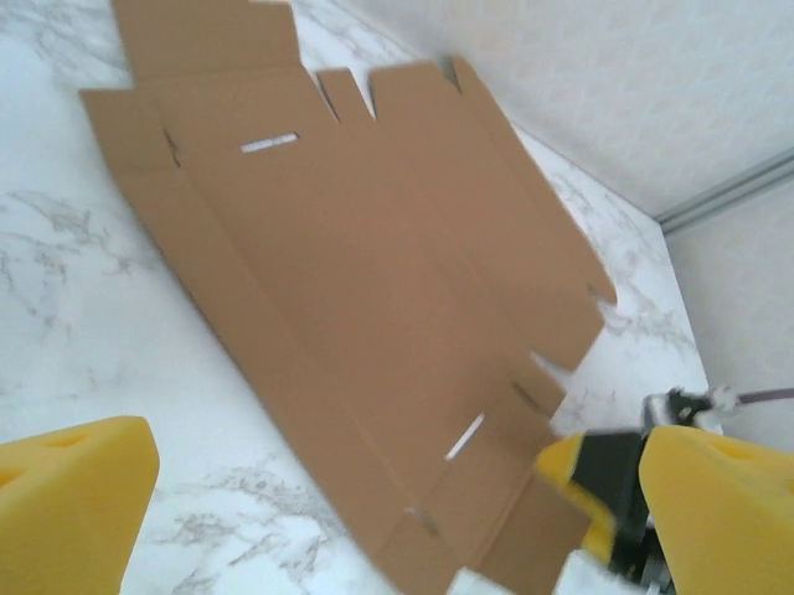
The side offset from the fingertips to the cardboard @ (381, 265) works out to 0.017 metres left.
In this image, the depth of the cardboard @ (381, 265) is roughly 0.394 metres.
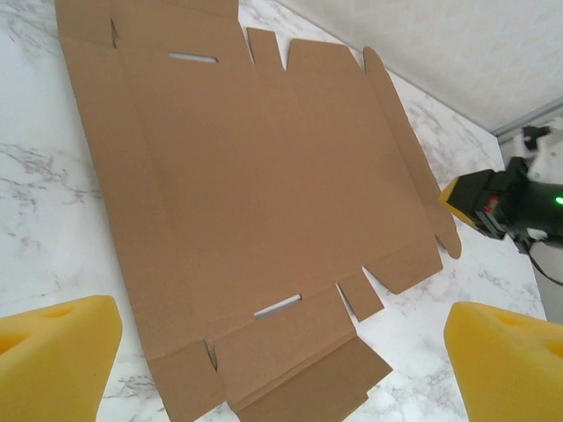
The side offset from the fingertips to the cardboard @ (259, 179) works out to 0.028 metres left.
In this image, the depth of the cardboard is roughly 0.367 metres.
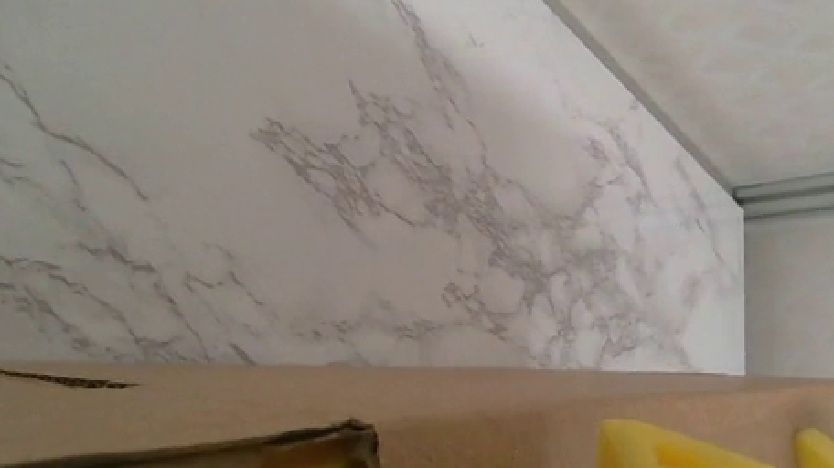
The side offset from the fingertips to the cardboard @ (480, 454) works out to 0.001 metres left.
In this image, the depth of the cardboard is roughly 0.094 metres.
